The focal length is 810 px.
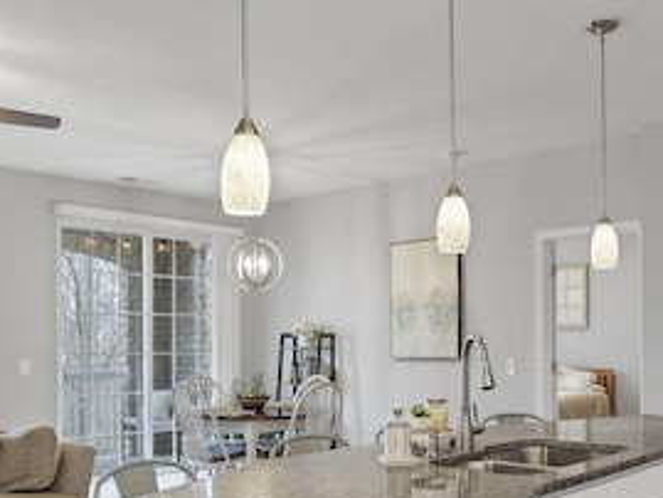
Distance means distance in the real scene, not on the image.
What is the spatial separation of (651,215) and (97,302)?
4536 mm

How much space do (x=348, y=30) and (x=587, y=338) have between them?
16.9 ft

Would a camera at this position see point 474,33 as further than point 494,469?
Yes

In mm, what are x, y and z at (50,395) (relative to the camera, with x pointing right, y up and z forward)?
(-2205, -1191, 6629)

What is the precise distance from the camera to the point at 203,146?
232 inches

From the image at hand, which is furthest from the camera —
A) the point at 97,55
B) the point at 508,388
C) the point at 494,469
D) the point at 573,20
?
the point at 508,388

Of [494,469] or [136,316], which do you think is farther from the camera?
[136,316]

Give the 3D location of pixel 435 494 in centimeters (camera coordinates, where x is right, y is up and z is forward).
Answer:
(26, -62, 197)

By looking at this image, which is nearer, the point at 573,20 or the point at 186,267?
the point at 573,20

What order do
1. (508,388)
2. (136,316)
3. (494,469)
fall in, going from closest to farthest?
1. (494,469)
2. (508,388)
3. (136,316)

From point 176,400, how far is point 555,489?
4.60 metres

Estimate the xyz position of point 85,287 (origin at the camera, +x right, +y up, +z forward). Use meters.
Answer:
(-2.01, -0.35, 7.00)

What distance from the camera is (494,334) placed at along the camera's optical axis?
606 centimetres

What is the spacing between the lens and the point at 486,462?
259 centimetres

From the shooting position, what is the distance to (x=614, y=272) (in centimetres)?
765

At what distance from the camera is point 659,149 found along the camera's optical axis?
16.3 ft

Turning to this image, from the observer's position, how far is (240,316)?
7.94 meters

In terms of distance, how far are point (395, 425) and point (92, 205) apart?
16.9ft

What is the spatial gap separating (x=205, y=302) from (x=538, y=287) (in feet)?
10.9

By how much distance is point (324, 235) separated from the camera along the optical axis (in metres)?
7.44

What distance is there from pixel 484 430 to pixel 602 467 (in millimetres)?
1000

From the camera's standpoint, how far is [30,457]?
12.3ft

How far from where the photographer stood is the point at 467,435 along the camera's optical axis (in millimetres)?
2780
